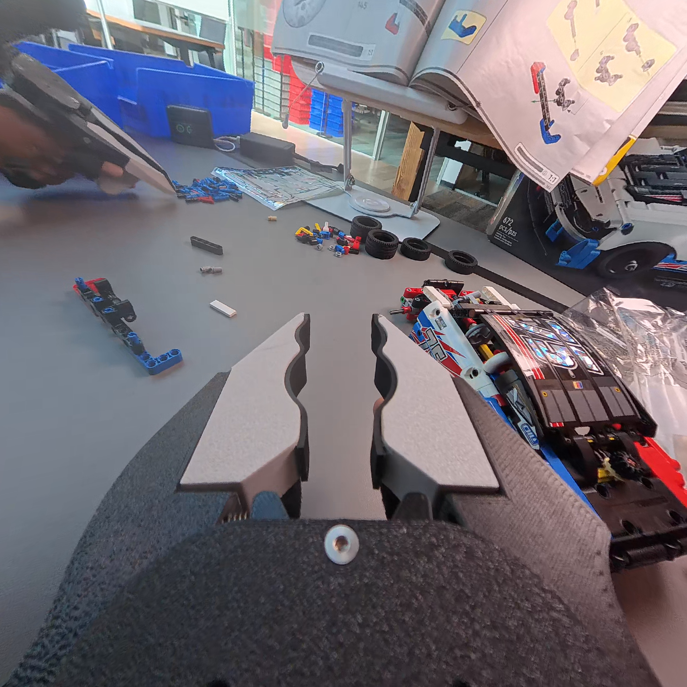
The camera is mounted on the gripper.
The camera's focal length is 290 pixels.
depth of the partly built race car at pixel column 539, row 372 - 17.0 centimeters
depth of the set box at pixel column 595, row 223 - 38.3 centimeters
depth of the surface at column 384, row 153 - 405.5 centimeters
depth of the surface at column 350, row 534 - 5.2 centimeters
